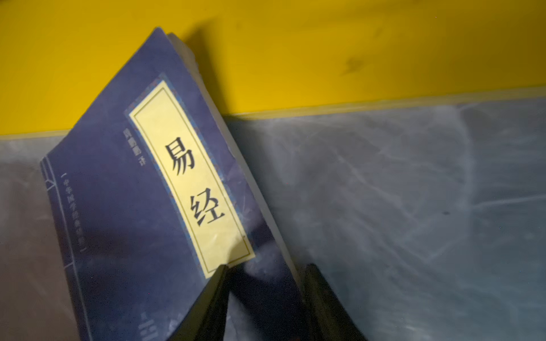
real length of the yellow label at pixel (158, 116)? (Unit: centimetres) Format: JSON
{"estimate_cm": 9.4}
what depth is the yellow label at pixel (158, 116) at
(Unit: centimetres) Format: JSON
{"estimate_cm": 10.2}
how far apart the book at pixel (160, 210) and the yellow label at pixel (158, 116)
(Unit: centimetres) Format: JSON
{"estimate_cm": 4.7}
